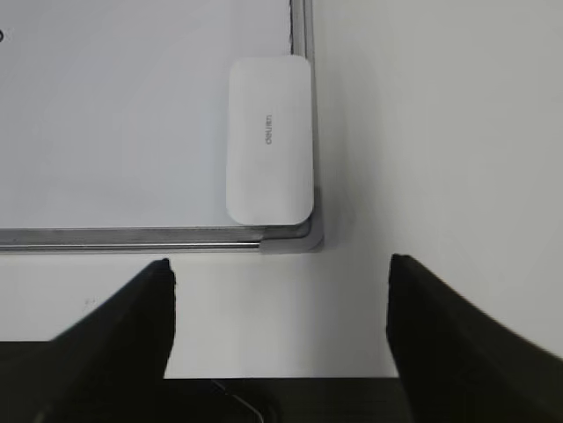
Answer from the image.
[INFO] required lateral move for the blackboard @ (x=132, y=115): Left.
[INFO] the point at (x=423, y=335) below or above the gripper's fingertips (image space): Below.
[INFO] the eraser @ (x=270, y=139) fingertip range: 0.197 metres.
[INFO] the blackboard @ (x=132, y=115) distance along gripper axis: 0.247 metres.
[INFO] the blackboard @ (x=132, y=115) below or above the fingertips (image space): Above.
